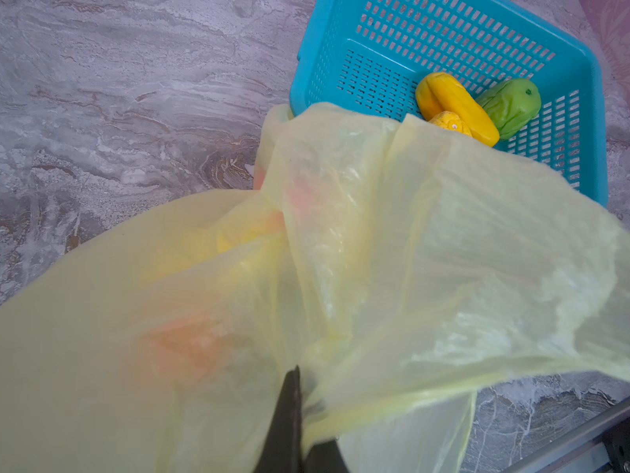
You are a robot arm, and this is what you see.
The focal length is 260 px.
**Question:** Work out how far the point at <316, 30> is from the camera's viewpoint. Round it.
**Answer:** 10 inches

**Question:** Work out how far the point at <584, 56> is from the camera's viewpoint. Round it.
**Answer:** 14 inches

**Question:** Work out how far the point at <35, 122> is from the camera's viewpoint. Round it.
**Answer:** 10 inches

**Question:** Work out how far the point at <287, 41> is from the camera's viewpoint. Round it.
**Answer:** 14 inches

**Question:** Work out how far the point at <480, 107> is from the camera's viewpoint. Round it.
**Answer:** 14 inches

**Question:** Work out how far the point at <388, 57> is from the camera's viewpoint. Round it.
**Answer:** 16 inches

